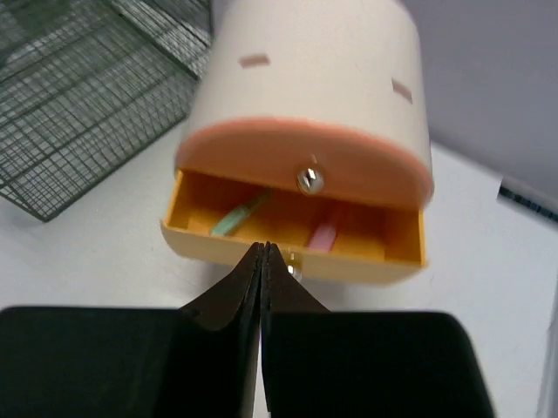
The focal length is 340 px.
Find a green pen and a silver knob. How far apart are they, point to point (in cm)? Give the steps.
Green pen: pixel (225, 226), depth ≈ 33.3 cm
Silver knob: pixel (310, 180), depth ≈ 25.5 cm
Offset across the image ≈ 8.5 cm
Depth offset = 33.3 - 25.5 = 7.8 cm
Distance = √(offset across the image² + depth offset²) = √(8.5² + 7.8²) = 11.5 cm
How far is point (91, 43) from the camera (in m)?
0.543
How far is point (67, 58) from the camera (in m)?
0.526
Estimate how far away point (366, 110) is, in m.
0.241
